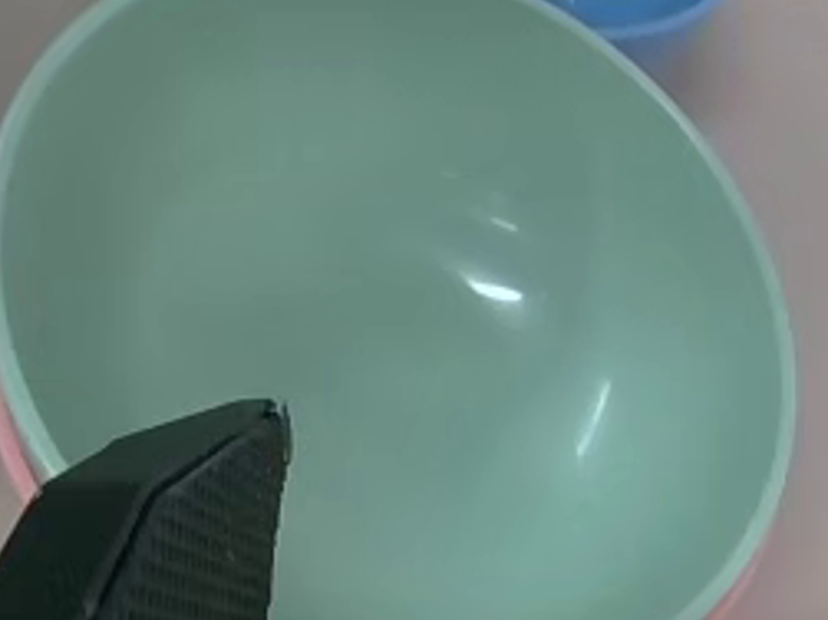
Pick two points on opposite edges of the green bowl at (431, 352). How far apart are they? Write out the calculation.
Actual span ≈ 12.8 cm
Edge pixels: (67, 34), (718, 602)
Apparent span = √((718 - 67)² + (602 - 34)²) = 864 px
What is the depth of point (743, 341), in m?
0.235
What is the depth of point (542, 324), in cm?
26.6
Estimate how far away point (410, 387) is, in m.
0.260
